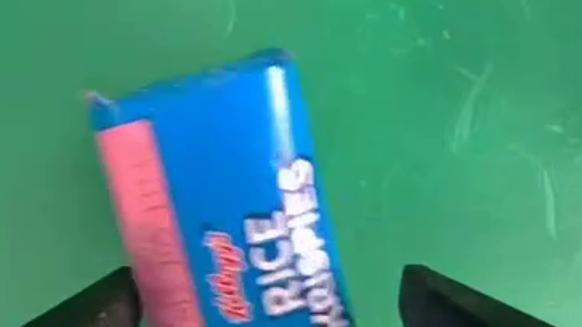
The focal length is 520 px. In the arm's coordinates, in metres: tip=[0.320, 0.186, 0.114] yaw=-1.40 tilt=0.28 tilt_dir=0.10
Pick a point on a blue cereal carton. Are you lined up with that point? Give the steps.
Blue cereal carton: at (202, 137)
Going straight down, the gripper lands at: (285, 294)
Gap right in the image ~ -0.017 m
Gap up in the image ~ 0.032 m
Image right, in the arm's axes = (cos(yaw), sin(yaw)) = (cos(-1.40), sin(-1.40)) = (0.170, -0.985)
Image up, in the arm's axes = (-sin(yaw), cos(yaw)) = (0.985, 0.170)
Move = gap right * image right + gap up * image up = -0.017 * (0.170, -0.985) + 0.032 * (0.985, 0.170) = (0.029, 0.022) m
Goal = tip + move = (0.320, 0.186) + (0.029, 0.022) = (0.349, 0.208) m
Distance to move = sqrt(0.029**2 + 0.022**2) = 0.036 m
Lined up (within 0.02 m)? 0.036 >= 0.02, so no
